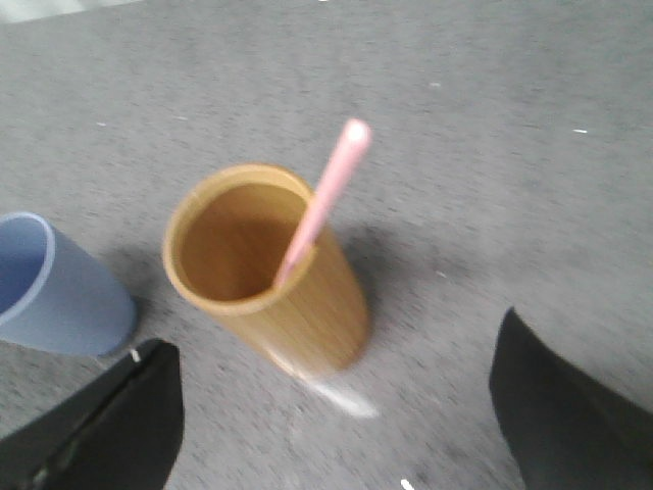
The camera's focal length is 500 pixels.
- hand lateral shift for the blue cup: Left 6.5 in.
- lens-to-blue cup distance: 12.5 in.
